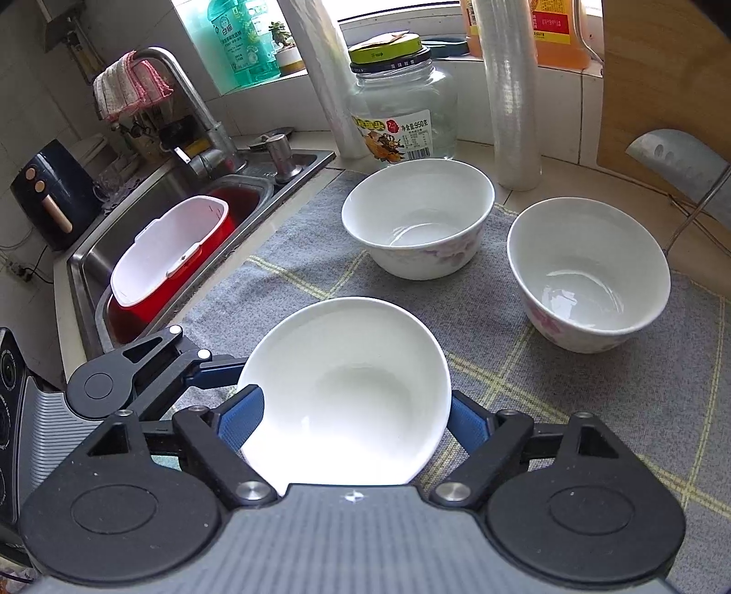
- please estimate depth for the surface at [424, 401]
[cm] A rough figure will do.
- 14 centimeters
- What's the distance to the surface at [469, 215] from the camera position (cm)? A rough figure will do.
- 24 centimeters
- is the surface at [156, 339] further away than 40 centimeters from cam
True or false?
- False
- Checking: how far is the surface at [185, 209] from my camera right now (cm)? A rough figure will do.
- 49 centimeters
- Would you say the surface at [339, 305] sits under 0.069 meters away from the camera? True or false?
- False
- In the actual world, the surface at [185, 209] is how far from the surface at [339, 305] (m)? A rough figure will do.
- 0.45 meters
